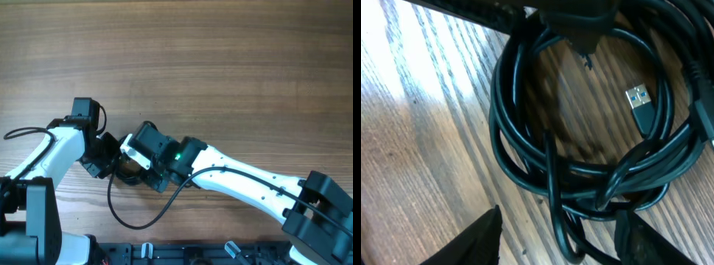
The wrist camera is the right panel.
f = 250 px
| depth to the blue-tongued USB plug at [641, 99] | 15 centimetres. |
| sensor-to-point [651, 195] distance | 14 centimetres. |
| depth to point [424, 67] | 18 centimetres. |
